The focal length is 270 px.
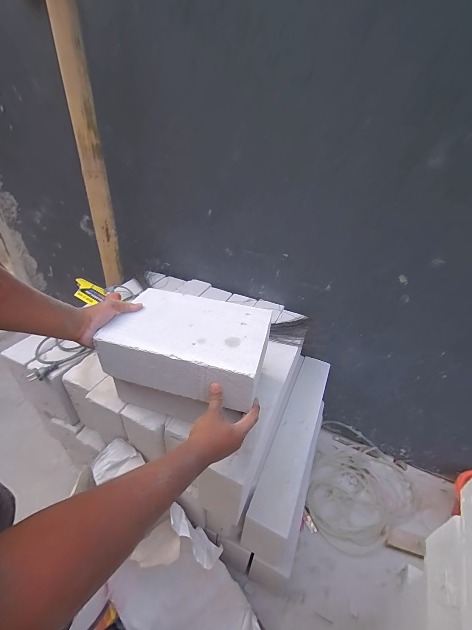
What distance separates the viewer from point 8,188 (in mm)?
1314

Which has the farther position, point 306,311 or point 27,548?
point 306,311

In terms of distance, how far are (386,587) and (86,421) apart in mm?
1001

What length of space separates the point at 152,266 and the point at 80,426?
2.231ft

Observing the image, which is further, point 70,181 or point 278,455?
point 70,181

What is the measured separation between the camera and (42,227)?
4.491 feet

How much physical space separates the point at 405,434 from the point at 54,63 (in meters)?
1.760

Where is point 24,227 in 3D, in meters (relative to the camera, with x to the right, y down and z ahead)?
(-1.109, -0.460, 1.398)

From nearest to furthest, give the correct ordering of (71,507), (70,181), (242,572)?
1. (71,507)
2. (242,572)
3. (70,181)

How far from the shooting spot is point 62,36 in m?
0.713

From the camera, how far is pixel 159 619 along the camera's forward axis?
2.116ft

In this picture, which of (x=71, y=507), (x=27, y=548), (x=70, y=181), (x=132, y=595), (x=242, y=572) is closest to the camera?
(x=27, y=548)

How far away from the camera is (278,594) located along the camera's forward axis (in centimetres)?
77.5

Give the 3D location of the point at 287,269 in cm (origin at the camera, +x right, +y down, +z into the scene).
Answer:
(17.5, -15.4, 91.0)

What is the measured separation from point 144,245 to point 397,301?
38.82 inches

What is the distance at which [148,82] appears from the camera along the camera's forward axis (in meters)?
0.904

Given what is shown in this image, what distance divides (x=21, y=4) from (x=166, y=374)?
122.9 centimetres

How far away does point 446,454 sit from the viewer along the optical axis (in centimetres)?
95.6

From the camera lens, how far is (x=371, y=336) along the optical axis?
88.6 centimetres

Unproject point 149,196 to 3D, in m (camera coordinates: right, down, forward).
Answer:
(-0.347, -0.472, 1.065)

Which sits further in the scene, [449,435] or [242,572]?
[449,435]

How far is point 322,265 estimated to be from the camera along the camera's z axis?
83.3 centimetres

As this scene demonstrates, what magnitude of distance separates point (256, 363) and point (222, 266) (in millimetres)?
666
